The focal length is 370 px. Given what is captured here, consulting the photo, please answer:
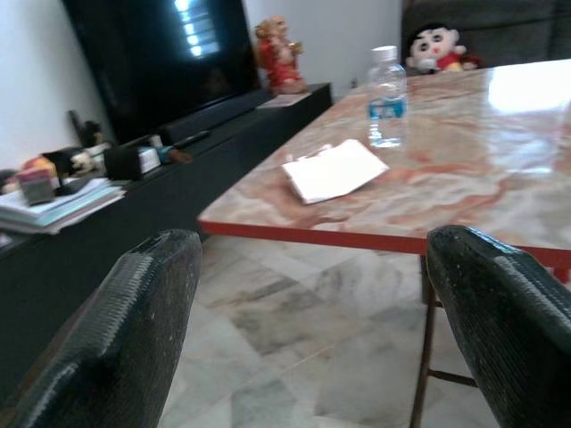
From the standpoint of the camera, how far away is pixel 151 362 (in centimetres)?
6.7

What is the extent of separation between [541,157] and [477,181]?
9.9 cm

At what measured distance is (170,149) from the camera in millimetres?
1262

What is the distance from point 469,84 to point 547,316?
934 mm

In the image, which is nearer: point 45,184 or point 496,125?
point 496,125

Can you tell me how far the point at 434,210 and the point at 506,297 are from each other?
1.071 ft

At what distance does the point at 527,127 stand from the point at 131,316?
623 mm

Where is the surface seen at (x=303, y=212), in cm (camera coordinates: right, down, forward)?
(1.7, 0.0, 41.8)

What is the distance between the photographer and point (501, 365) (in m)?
0.068

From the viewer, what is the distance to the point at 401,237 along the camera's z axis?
0.344 m

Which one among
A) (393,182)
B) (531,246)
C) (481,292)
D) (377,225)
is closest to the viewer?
(481,292)

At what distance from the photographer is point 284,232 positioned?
0.400 m

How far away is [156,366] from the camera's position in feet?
0.229

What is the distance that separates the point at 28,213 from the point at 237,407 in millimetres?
752

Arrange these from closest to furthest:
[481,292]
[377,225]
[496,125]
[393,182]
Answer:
[481,292], [377,225], [393,182], [496,125]

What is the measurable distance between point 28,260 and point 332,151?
81.9 centimetres

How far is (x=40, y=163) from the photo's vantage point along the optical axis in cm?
119.9

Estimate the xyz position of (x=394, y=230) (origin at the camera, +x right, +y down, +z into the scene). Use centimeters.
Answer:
(10.3, 1.8, 35.4)

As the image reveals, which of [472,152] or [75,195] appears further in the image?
[75,195]

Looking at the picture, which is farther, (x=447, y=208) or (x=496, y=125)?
(x=496, y=125)

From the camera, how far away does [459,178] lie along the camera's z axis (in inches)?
16.76

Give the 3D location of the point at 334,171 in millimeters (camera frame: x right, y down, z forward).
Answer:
(58, -53, 467)

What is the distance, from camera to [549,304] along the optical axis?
0.059 m
